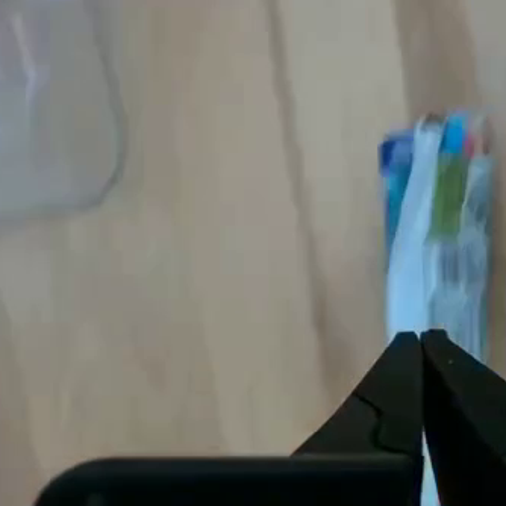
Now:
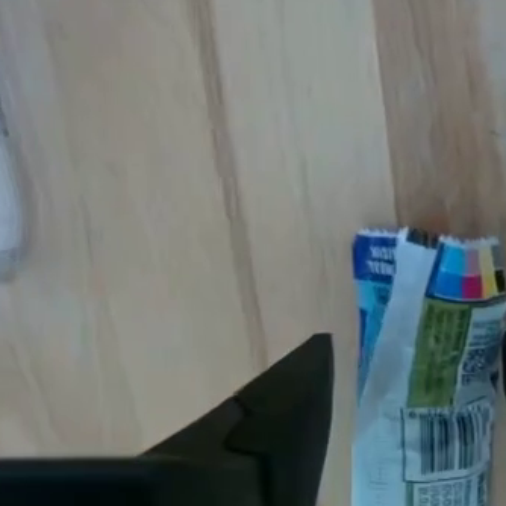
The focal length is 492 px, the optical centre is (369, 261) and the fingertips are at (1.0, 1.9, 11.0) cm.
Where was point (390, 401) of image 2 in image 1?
[415, 241]
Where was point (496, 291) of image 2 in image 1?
[482, 155]
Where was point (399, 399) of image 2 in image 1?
[423, 237]
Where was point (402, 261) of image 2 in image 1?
[418, 145]
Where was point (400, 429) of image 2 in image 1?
[424, 262]
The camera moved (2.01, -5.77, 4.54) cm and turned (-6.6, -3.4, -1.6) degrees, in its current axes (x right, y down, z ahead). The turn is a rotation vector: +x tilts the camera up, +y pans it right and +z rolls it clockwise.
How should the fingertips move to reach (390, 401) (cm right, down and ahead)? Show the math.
Same point in image 1: (415, 241)
Lens distortion: small
With the camera's turn undone = (415, 241) rotated by (6.6, 3.4, 1.6) degrees = (447, 185)
Shift in y = 185 − 401 = -216 px
Pixels from centre = 185 − 261 = -76 px
Depth = (focal length × move down − pixels from centre × move ahead) / shift = (492 × (-5.77) − (-76) × 4.54) / (-216) = (-2838.84 − (-345.04)) / (-216) = -2493.8 / (-216) = 11.5 cm
Right of the camera = (x − centre x) × depth / focal length = (390 − 369) × 11.5 / 492 = 0.5 cm
Down from the camera = (y − centre y) × depth / focal length = (401 − 261) × 11.5 / 492 = 3.3 cm
Offset = (right, down, depth) − fingertips = (0.5, 3.3, 11.5) − (1.0, 1.9, 11.0) = (-0.5, 1.4, 0.5) cm
Between the fingers? maybe
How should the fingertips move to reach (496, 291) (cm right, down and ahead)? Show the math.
Same point in image 1: (482, 155)
Lens distortion: small
With the camera's turn undone = (482, 155) rotated by (6.6, 3.4, 1.6) degrees = (521, 95)
Shift in y = 95 − 291 = -196 px
Pixels from centre = 95 − 261 = -166 px
Depth = (focal length × move down − pixels from centre × move ahead) / shift = (492 × (-5.77) − (-166) × 4.54) / (-196) = (-2838.84 − (-753.64)) / (-196) = -2085.2 / (-196) = 10.6 cm
Right of the camera = (x − centre x) × depth / focal length = (496 − 369) × 10.6 / 492 = 2.7 cm
Down from the camera = (y − centre y) × depth / focal length = (291 − 261) × 10.6 / 492 = 0.6 cm
Offset = (right, down, depth) − fingertips = (2.7, 0.6, 10.6) − (1.0, 1.9, 11.0) = (1.7, -1.3, -0.4) cm
Between the fingers? maybe
